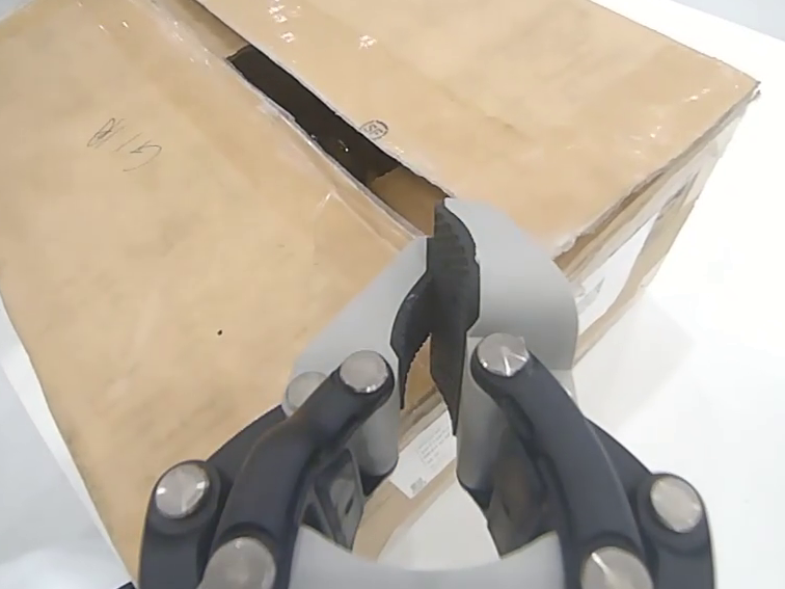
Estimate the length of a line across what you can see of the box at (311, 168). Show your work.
Actual size ≈ 24.4 cm
Edge pixels: (9, 315), (623, 18)
Apparent size = √((623 - 9)² + (315 - 18)²) = 682 px
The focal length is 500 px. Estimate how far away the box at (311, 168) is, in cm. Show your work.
Distance = focal length × actual size / apparent size = 500 × 24.4 / 682 = 17.9 cm
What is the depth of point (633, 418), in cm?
27.5
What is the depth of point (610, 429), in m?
0.274
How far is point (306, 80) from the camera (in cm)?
19.2
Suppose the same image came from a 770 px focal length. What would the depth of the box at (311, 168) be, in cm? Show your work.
Distance = focal length × actual size / apparent size = 770 × 24.4 / 682 = 27.5 cm
